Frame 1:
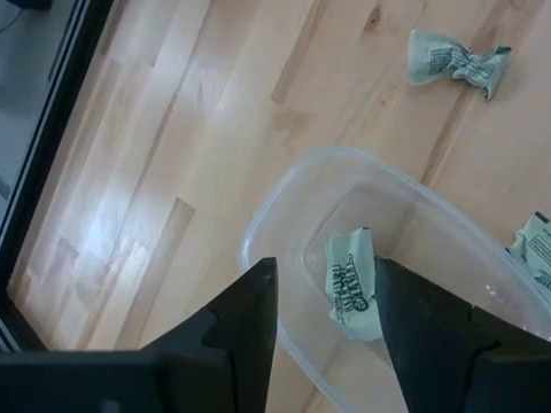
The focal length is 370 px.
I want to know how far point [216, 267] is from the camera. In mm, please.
266 millimetres

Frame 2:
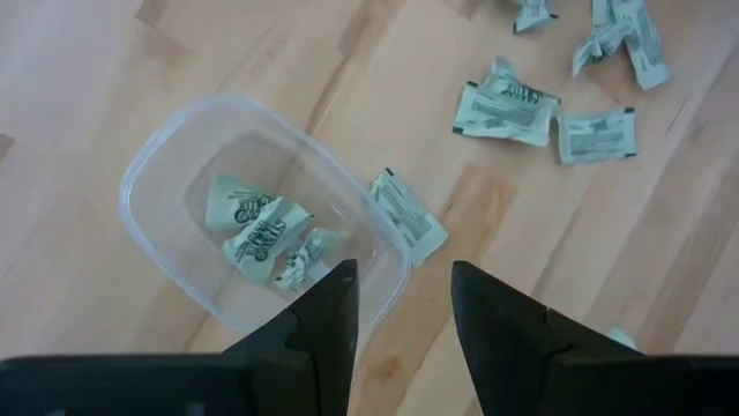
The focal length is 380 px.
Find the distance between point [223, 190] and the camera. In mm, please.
220 millimetres

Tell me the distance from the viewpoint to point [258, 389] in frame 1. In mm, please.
79 millimetres

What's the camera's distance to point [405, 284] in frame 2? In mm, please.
247 millimetres

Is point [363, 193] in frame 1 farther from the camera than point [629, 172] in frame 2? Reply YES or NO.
NO

